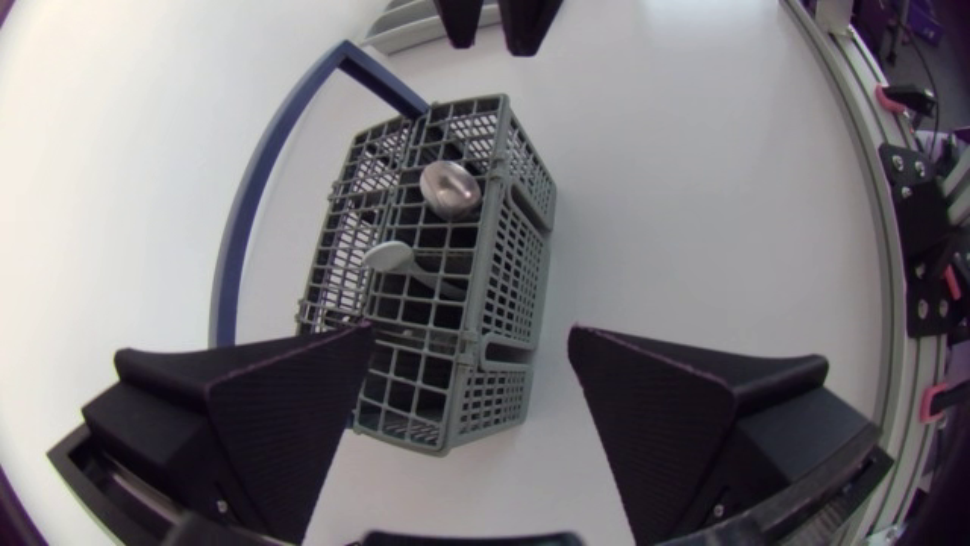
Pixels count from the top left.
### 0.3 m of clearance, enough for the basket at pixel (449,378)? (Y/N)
Y

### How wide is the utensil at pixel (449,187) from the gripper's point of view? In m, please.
0.034 m

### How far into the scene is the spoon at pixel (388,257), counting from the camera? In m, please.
0.186 m

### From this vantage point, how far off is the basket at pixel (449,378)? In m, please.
0.167 m

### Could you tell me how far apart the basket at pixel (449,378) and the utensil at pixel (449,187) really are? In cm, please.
9.9 cm

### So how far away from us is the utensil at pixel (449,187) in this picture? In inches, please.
6.9 in

